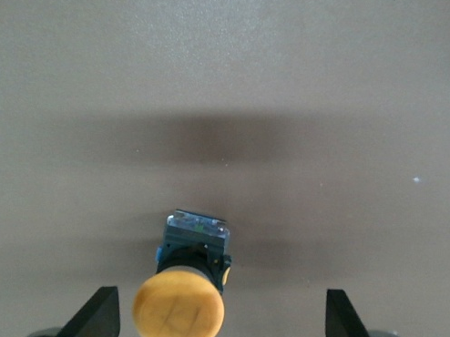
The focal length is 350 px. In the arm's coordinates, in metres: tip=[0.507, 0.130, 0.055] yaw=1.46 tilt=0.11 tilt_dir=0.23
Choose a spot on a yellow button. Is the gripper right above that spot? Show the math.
Yellow button: pixel (178, 309)
Spot straight below the gripper: (225, 298)
Error right in the picture ≈ -0.019 m
Error up in the picture ≈ 0.008 m (measured in the arm's xy plane; from this camera angle, the point appears below the landing spot)
Picture right, in the arm's axes = (cos(yaw), sin(yaw)) = (cos(1.46), sin(1.46)) = (0.111, 0.994)
Picture up, in the arm's axes = (-sin(yaw), cos(yaw)) = (-0.994, 0.111)
Move = error right × picture right + error up × picture up = -0.019 × (0.111, 0.994) + 0.008 × (-0.994, 0.111) = (-0.010, -0.018) m
New position = tip + move = (0.507, 0.130) + (-0.010, -0.018) = (0.497, 0.112) m
Length of the move = √((-0.010)² + (-0.018)²) = 0.021 m
Lined up (within 0.02 m)? 0.021 ≥ 0.02, so no
